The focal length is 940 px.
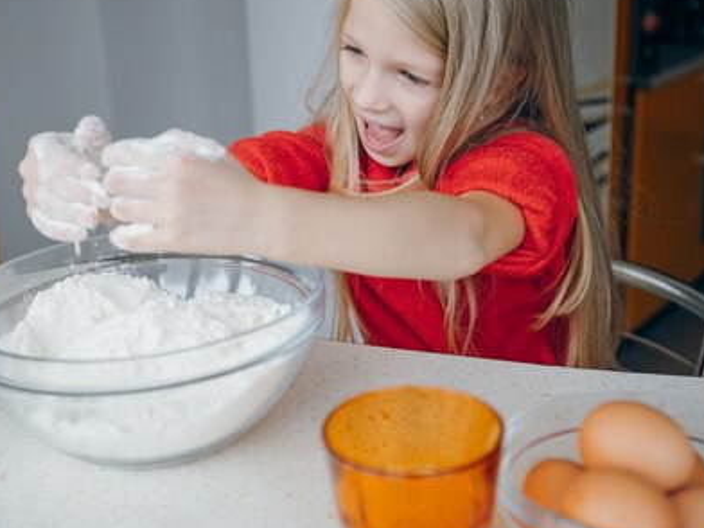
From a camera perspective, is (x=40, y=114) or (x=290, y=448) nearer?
(x=290, y=448)

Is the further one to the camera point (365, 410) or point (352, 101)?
point (352, 101)

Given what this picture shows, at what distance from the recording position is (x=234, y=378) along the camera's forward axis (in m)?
0.78

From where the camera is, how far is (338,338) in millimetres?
1446

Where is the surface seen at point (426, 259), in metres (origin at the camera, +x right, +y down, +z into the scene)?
(0.07, 0.00, 0.94)

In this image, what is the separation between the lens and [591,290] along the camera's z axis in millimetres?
1285

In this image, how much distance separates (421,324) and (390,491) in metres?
0.76

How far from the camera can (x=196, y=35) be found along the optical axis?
2.35 meters

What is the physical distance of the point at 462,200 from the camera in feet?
3.31

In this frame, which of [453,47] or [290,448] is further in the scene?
[453,47]

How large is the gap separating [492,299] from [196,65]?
1.36 metres

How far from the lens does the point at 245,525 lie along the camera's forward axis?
74 cm

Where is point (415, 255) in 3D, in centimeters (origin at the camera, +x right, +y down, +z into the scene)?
(6, -1, 92)

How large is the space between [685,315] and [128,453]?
9.07 ft

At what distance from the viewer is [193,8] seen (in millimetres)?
2331

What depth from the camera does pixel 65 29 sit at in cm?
210

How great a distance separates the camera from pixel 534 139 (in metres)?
1.16

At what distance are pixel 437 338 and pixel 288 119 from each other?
1.20 meters

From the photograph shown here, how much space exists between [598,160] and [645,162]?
0.20 metres

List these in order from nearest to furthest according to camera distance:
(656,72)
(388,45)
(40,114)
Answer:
1. (388,45)
2. (40,114)
3. (656,72)

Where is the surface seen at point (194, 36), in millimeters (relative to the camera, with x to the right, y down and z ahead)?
(-396, -572, 2355)

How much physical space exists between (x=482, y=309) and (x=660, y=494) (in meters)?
0.70

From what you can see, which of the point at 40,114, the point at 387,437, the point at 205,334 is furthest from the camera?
the point at 40,114
